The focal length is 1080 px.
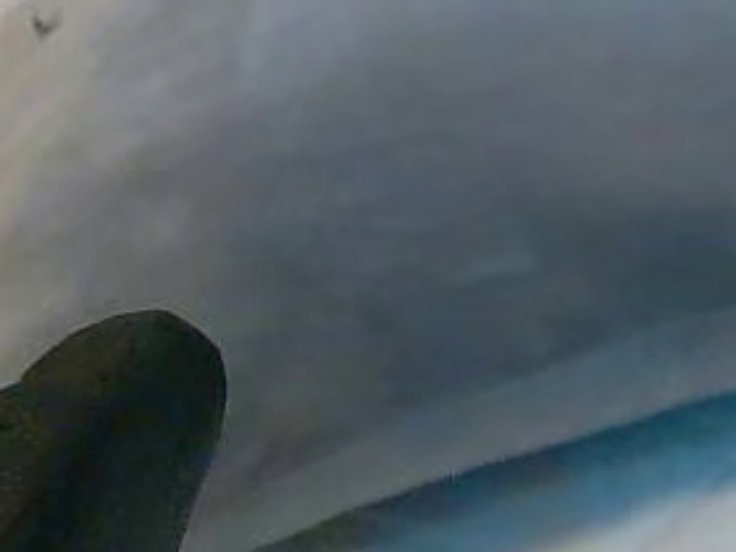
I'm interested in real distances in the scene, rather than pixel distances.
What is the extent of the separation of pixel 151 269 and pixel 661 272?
0.373 ft

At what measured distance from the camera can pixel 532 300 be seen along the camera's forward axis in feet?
0.79

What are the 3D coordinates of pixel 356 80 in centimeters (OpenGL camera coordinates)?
(-0.2, 4.2, -23.5)

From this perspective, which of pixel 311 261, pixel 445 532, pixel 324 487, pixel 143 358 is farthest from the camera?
pixel 445 532

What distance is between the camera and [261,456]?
0.776 feet

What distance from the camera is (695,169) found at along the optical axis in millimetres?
238

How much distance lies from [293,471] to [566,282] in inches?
2.95

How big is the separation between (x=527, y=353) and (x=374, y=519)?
92mm

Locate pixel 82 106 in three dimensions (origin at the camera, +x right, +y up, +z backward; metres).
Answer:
(-0.066, 0.039, -0.256)

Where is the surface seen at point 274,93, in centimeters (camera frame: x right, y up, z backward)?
(-2.0, 3.9, -23.5)

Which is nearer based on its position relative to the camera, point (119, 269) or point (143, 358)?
point (143, 358)

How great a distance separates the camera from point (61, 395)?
8.4 centimetres

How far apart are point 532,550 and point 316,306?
0.11 metres

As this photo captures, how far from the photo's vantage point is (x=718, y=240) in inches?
9.55

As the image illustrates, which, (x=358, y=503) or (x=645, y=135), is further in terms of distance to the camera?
(x=358, y=503)

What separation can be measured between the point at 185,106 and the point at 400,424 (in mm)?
86

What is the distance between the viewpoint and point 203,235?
229 mm

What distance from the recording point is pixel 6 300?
242mm

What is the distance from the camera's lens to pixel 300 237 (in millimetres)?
229

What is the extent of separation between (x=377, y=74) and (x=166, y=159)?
49 mm

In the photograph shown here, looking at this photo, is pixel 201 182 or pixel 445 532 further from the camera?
pixel 445 532

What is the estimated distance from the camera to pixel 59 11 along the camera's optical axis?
318 mm

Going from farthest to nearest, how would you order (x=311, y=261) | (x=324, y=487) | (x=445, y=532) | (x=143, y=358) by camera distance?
(x=445, y=532) → (x=324, y=487) → (x=311, y=261) → (x=143, y=358)
